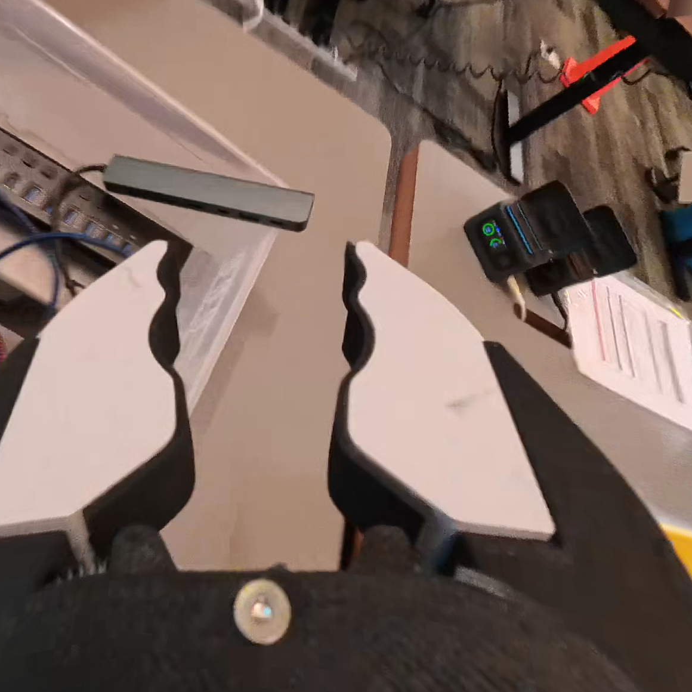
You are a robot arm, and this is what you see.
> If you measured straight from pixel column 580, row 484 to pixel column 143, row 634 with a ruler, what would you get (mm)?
~60 millimeters.
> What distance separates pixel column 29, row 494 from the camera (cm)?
~6.2 centimeters.
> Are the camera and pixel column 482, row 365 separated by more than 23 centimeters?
No.
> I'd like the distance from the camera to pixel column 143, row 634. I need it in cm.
~5.0 centimeters.
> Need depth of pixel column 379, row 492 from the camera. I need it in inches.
~2.9 inches.
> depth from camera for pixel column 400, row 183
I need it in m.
~0.554 meters.
